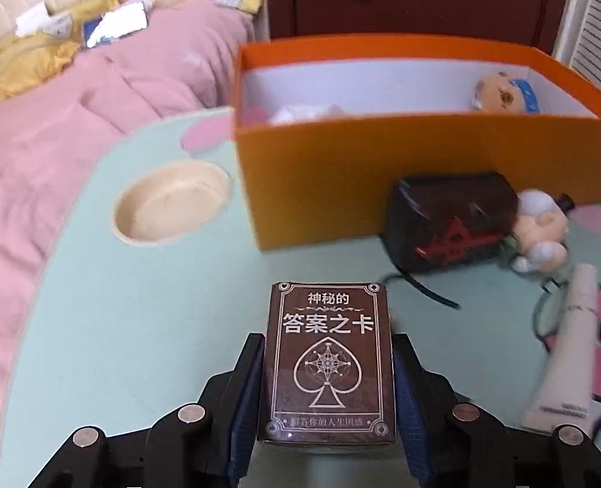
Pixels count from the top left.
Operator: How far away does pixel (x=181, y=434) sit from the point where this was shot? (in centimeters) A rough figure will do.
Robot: 7
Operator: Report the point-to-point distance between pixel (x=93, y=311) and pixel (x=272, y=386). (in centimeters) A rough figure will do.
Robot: 11
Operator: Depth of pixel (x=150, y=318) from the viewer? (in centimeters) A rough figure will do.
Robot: 16
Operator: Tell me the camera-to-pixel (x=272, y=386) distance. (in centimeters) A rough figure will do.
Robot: 10
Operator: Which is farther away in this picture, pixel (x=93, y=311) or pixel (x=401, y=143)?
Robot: pixel (x=93, y=311)
